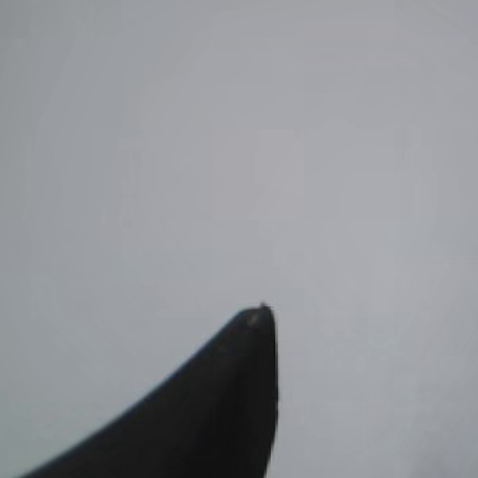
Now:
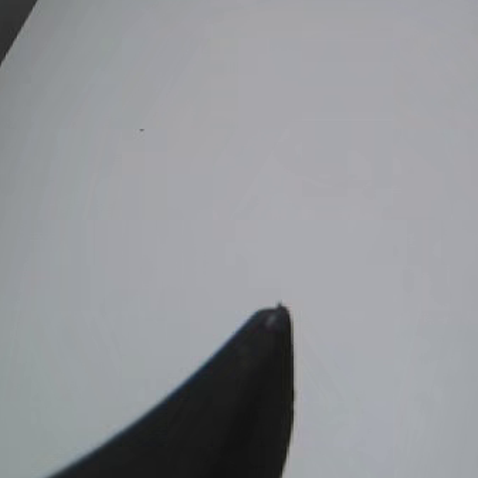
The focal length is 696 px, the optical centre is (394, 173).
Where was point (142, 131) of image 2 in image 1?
out of view
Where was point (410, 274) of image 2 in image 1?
[404, 139]
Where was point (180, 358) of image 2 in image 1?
[164, 231]
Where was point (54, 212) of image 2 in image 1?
[11, 71]
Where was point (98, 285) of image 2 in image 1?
[69, 154]
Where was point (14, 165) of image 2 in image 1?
out of view
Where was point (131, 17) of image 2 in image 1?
out of view
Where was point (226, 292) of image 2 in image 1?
[207, 161]
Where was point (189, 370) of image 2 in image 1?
[174, 245]
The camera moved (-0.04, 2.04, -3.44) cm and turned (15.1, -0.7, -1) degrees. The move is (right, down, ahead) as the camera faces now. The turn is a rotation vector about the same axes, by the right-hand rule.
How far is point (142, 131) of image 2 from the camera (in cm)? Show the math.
In image 1: out of view, so can't triangulate
Depth ≈ 47.5 cm
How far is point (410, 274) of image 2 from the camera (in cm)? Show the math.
In image 1: (404, 139)
Lens distortion: small
Without the rotation = (404, 139) rotated by (-15.1, 0.7, 1) degrees = (412, 325)
Shift in y = 325 - 274 = 51 px
Pixels from centre = 325 - 173 = 152 px
Depth = (focal length · move down - pixels from centre · move ahead) / shift = (696 · 2.04 - 152 · (-3.44)) / 51 = (1419.84 - (-522.88)) / 51 = 1942.72 / 51 = 38.1 cm
